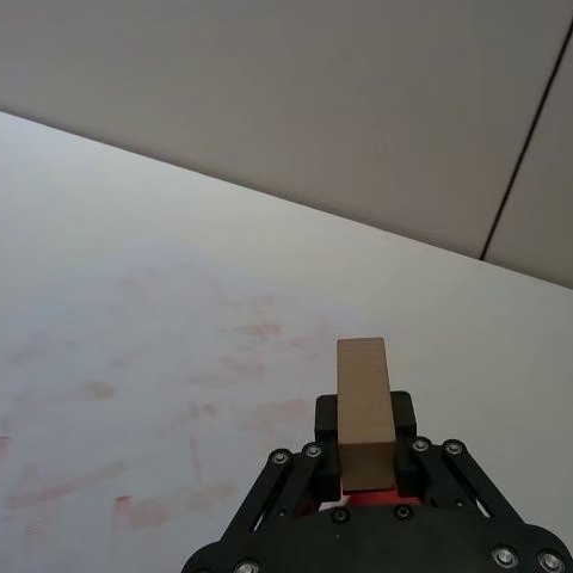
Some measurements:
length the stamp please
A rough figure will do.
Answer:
2 inches
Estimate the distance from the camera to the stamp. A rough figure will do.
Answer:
6 inches
